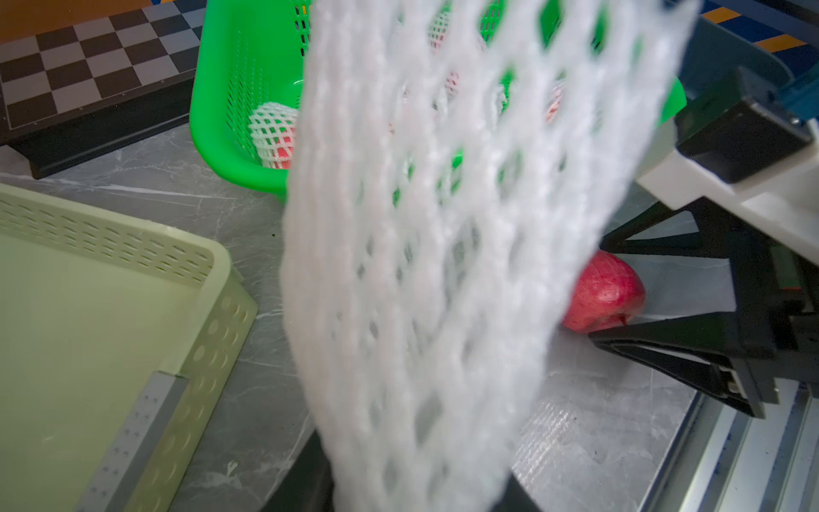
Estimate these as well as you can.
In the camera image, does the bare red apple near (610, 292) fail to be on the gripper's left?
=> Yes.
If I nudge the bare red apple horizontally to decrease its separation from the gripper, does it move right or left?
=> Left.
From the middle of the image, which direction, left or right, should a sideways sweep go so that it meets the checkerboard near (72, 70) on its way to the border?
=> Left.
